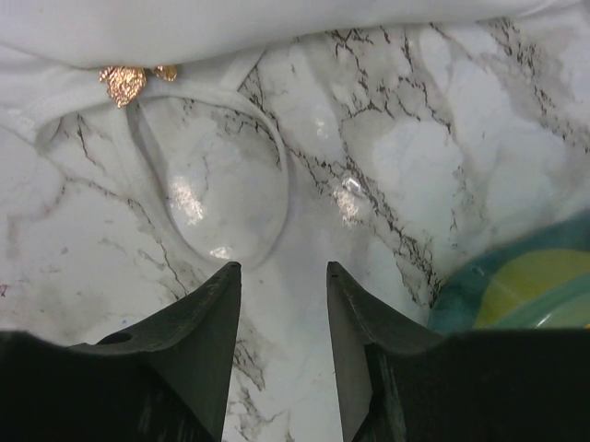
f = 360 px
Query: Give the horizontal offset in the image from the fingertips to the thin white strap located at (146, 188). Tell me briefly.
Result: About 6.7 cm to the left.
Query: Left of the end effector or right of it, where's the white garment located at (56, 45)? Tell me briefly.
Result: The white garment located at (56, 45)? left.
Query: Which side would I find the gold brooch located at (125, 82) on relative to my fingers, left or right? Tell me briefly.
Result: Should be left.
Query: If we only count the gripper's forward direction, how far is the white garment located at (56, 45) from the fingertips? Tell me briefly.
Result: The white garment located at (56, 45) is 7.6 cm ahead.
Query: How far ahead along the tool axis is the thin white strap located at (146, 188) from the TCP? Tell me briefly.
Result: 4.6 cm ahead.
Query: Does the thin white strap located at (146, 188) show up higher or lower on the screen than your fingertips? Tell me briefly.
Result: The thin white strap located at (146, 188) is higher in the picture.
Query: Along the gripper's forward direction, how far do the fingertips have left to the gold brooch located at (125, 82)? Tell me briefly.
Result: 6.3 cm.
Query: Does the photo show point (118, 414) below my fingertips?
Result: Yes.
